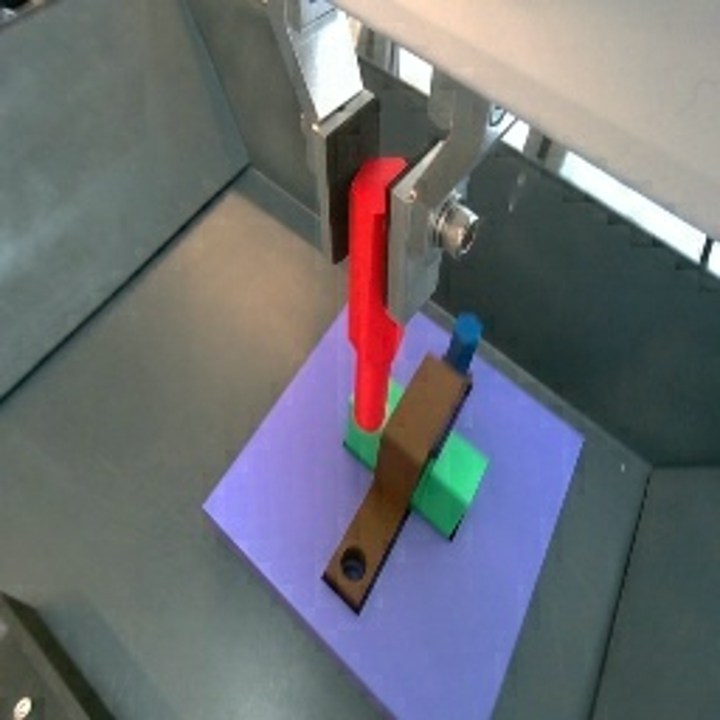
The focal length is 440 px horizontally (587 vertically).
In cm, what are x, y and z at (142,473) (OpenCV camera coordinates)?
(-19.2, 7.9, 39.9)

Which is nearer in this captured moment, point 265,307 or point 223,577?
point 223,577

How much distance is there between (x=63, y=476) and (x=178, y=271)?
199mm

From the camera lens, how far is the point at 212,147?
545 millimetres

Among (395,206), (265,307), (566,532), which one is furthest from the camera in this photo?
(265,307)

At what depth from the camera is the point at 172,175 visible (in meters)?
0.516

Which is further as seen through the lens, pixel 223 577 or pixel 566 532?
pixel 566 532

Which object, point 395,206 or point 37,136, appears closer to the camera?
point 395,206

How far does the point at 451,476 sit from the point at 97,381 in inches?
13.87

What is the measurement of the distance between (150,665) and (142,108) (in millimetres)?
432

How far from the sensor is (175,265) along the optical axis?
503mm

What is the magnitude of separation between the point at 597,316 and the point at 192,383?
39.2 cm

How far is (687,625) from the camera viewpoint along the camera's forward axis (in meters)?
0.331

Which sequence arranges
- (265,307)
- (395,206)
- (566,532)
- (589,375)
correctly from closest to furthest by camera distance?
1. (395,206)
2. (566,532)
3. (589,375)
4. (265,307)

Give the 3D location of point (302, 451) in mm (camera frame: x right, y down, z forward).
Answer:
(-41, 57, 360)

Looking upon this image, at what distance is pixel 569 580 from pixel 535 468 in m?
0.087

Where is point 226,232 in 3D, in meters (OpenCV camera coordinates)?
(-0.152, -0.116, 0.530)

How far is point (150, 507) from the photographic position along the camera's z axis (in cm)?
38.7

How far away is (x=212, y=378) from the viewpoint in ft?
1.460

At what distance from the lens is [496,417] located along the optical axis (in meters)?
0.385

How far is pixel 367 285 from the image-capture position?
0.146m

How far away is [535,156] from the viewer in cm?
42.3
